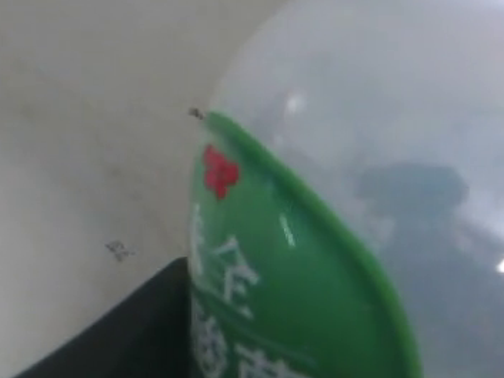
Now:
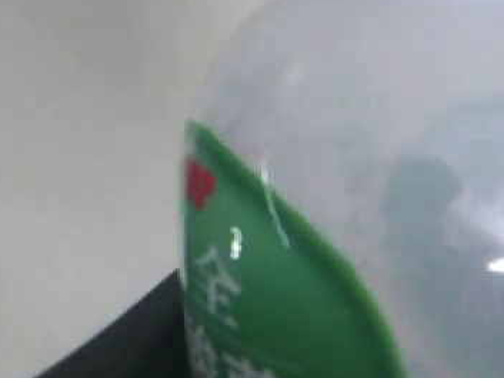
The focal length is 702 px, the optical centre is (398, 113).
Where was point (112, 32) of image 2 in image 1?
out of view
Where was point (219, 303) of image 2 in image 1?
moved
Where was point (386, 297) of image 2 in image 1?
moved
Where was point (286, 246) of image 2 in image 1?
moved
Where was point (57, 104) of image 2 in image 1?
out of view
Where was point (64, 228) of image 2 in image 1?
out of view
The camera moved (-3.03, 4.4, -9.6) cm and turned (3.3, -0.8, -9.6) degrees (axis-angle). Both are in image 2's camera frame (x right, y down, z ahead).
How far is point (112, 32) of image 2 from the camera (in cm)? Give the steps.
In image 1: out of view, so can't triangulate
Depth ≈ 24.5 cm
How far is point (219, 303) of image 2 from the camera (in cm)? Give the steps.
In image 1: it moved, so can't triangulate
Depth ≈ 7.1 cm
